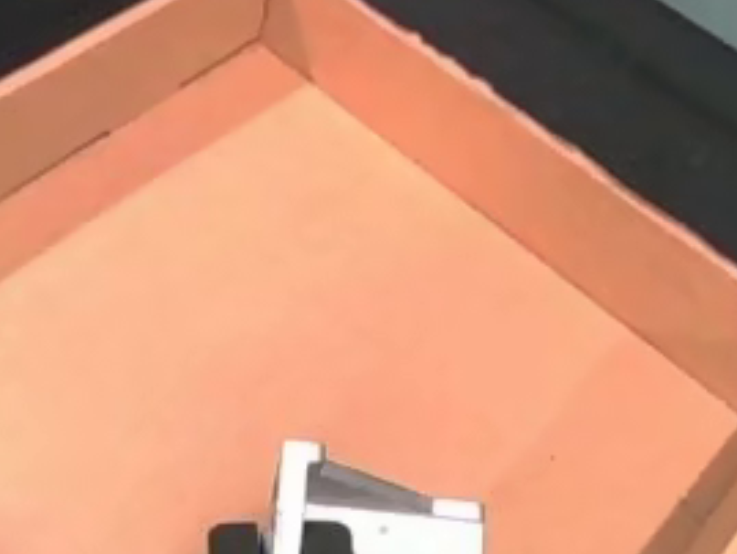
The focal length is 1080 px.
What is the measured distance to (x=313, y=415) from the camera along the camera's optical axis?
278 mm

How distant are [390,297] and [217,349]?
5.2 centimetres

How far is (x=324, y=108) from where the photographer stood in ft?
1.113

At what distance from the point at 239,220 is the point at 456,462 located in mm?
89

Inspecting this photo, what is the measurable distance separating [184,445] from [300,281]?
6.0cm

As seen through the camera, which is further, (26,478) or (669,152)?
(669,152)

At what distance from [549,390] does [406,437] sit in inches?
1.71

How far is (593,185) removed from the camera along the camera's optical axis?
0.298 metres

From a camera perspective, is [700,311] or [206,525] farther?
[700,311]

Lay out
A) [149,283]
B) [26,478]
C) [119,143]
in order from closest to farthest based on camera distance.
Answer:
[26,478] → [149,283] → [119,143]

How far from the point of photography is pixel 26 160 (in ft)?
0.945

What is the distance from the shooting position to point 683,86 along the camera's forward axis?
1.256 feet

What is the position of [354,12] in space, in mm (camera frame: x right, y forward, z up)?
(-4, 315, 78)

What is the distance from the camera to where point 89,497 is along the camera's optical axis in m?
0.251

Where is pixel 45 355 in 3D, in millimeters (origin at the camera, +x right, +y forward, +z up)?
(-82, 268, -20)

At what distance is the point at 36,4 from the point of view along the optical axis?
341 millimetres

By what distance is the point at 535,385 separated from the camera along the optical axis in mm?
300

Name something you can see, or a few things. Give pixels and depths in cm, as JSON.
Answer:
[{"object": "angle iron", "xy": [393, 547], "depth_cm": 16.0}]
